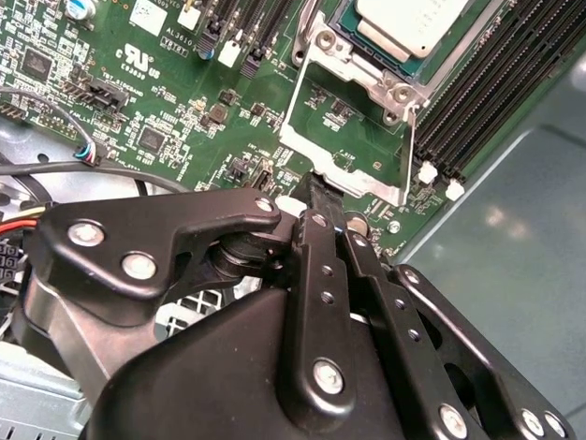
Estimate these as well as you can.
Q: Work out whether pixel <466, 263> or pixel <490, 374> is the more distant one.
A: pixel <466, 263>
Q: How far is pixel <276, 397> from me, looking through this camera, in metres? Leave out the unit.
A: 0.063
Q: how far away is pixel <549, 404> from the camera in this shot
(Unit: metres) Leave out the unit.
A: 0.088
Q: How far from pixel <43, 86> is pixel <490, 374>, in metres? Leave out the unit.
A: 0.212
